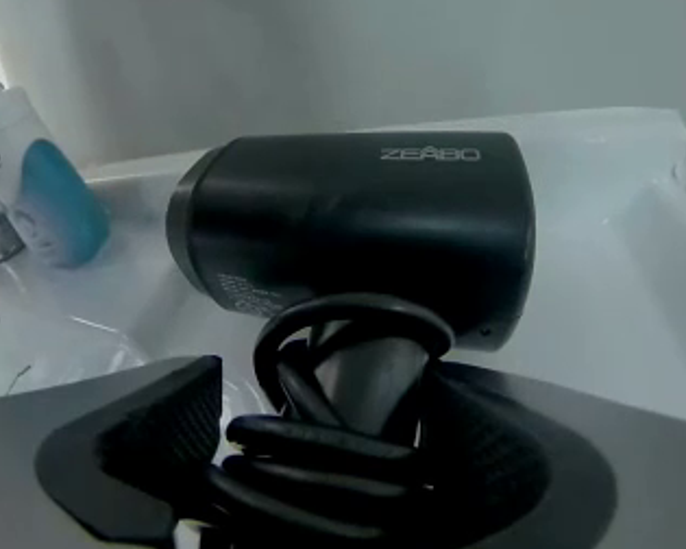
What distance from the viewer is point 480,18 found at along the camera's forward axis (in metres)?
0.275

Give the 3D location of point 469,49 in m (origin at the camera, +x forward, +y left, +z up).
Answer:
(0.303, -0.150, 0.246)

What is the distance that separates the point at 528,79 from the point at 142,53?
505 mm

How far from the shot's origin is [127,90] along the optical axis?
37.0 cm

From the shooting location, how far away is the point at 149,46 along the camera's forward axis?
32.0cm

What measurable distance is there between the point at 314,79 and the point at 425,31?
0.472ft

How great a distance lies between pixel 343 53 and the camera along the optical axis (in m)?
0.322

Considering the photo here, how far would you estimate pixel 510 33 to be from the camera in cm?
28.3

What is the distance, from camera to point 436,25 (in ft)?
0.942

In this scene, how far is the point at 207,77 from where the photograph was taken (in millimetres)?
353

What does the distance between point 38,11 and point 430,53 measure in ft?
1.894

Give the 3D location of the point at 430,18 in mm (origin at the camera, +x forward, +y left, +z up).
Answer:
(282, -102, 270)

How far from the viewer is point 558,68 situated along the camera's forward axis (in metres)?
0.305

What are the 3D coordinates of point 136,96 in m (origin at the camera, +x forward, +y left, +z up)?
(0.377, 0.305, 0.248)

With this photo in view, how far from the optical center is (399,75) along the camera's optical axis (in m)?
0.336

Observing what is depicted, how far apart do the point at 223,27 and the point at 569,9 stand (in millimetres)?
409
